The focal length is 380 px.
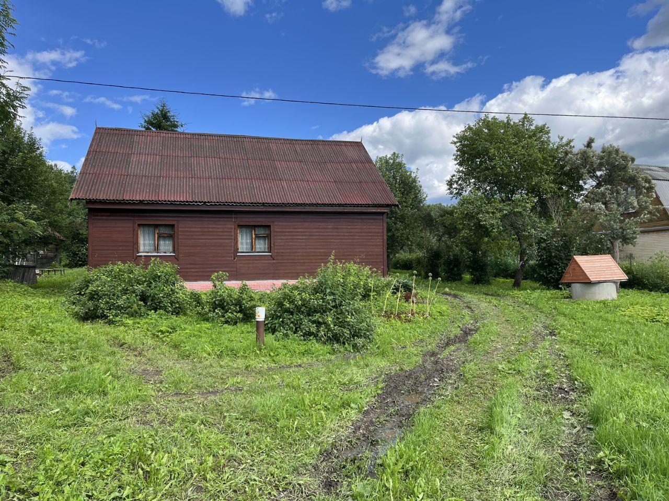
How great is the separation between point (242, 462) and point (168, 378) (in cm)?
252

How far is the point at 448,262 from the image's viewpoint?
74.4 ft

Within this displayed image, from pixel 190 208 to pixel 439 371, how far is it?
36.3 ft

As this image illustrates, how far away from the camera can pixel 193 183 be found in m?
14.6

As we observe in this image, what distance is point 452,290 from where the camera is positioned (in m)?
17.3

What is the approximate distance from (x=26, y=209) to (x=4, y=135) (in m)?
7.73

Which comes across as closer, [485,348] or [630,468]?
[630,468]

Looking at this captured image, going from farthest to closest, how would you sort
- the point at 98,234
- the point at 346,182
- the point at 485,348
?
the point at 346,182 → the point at 98,234 → the point at 485,348

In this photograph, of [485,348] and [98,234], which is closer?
[485,348]

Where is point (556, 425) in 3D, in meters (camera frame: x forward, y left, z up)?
(4.15, -2.42, -1.90)

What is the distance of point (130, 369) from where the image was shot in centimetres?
580

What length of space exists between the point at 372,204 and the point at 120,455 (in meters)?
13.0

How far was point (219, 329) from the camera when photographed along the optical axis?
7.95 m

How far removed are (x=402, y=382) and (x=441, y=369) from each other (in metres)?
0.93

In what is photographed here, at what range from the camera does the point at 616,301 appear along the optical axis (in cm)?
1205

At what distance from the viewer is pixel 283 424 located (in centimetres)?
405

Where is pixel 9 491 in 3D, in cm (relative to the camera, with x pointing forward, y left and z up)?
(292, 248, -184)

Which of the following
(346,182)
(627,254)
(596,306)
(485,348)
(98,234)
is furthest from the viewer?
(627,254)

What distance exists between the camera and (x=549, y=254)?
658 inches

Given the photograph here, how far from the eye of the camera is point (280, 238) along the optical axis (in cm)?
1489

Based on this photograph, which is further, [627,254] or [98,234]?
[627,254]

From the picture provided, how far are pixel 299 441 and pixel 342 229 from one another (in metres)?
12.0

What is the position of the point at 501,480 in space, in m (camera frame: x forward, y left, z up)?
(3.27, -1.43, -1.98)
